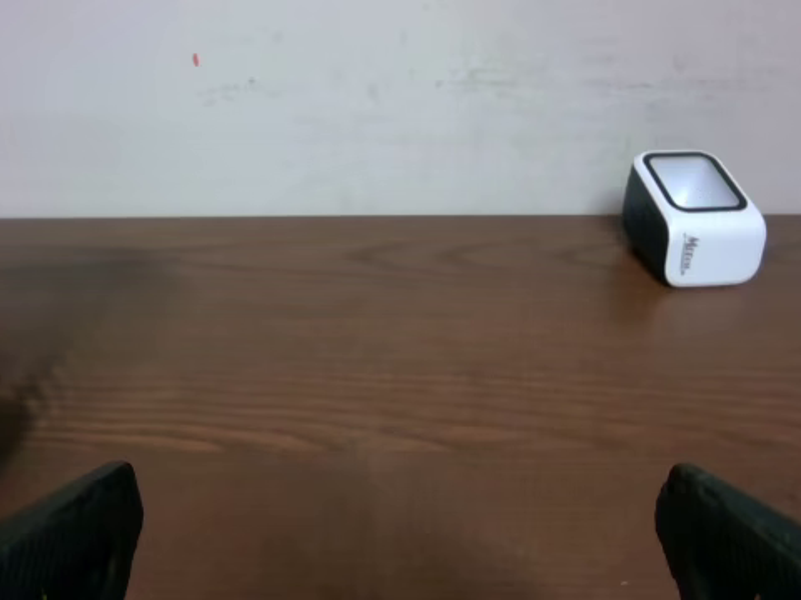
lateral correction for the white barcode scanner (inches)	10 right
fingertips to the white barcode scanner along approach axis (inches)	14
